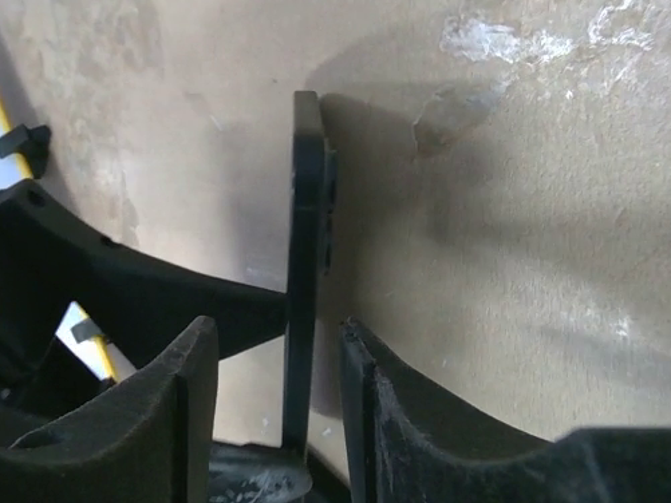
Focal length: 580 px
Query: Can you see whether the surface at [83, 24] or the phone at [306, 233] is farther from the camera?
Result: The surface at [83, 24].
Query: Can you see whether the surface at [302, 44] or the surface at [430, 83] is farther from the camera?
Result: The surface at [302, 44].
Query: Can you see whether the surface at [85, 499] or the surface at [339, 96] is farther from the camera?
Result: The surface at [339, 96].
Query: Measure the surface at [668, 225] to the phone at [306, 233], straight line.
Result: 7.8 cm.
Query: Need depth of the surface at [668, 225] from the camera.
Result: 12.6 cm.
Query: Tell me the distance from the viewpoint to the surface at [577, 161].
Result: 13.6 cm.
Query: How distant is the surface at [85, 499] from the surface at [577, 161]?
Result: 12.4 cm.
